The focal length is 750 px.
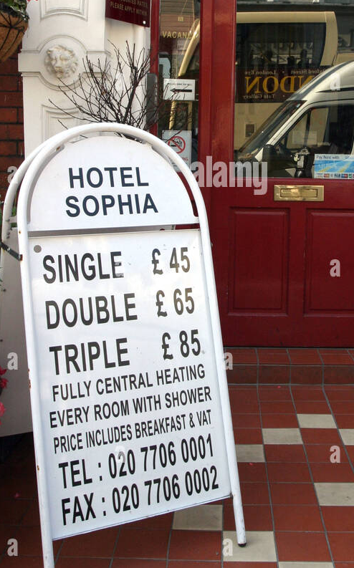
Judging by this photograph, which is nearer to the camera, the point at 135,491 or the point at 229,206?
the point at 135,491

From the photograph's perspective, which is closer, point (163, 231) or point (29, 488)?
point (163, 231)

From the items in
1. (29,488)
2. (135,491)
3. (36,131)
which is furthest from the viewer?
(36,131)

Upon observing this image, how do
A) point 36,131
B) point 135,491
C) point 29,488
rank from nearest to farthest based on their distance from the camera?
1. point 135,491
2. point 29,488
3. point 36,131

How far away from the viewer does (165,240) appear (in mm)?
2769

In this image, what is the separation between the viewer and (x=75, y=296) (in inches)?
103

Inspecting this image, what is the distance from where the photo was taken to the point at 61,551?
2.86m

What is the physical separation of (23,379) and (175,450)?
852 millimetres

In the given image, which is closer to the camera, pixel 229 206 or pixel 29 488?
pixel 29 488

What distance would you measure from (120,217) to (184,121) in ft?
6.28

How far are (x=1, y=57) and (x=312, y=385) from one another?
95.8 inches

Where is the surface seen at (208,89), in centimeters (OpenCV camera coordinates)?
(19, -115, 435)

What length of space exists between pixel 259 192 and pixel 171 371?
193cm

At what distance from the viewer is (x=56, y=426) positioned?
2567mm

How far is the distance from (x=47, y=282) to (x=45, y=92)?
1824mm

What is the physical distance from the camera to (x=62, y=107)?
160 inches

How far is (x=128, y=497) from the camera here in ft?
8.80

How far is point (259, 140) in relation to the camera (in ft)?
14.5

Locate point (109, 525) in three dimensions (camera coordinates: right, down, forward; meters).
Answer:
(-0.22, 0.81, 2.64)

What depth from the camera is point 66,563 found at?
9.09 ft

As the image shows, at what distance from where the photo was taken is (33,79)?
13.3ft

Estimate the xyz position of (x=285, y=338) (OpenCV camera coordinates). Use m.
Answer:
(0.65, 0.33, 4.54)

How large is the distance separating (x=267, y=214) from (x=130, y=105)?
1.21m
